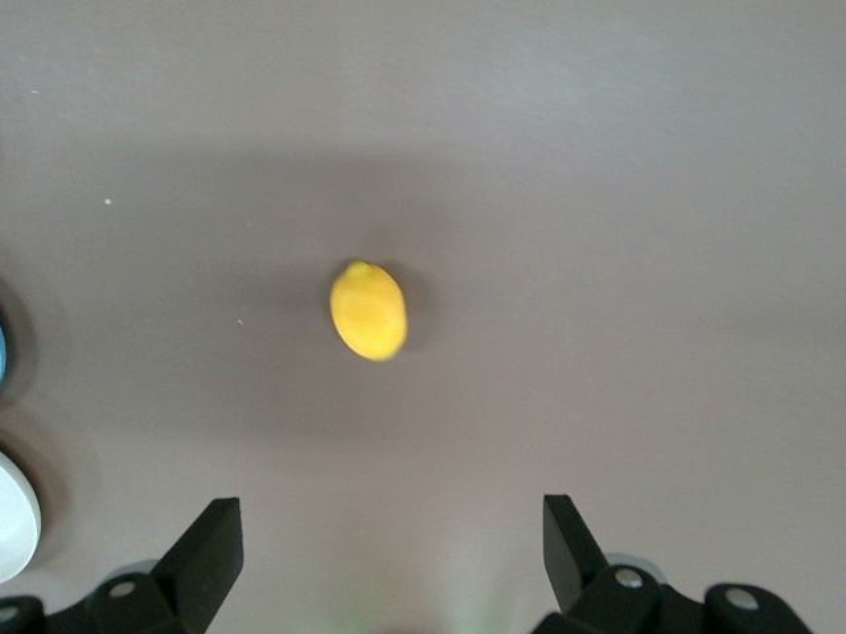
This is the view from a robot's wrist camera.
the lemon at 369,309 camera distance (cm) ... 44
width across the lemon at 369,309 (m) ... 0.09
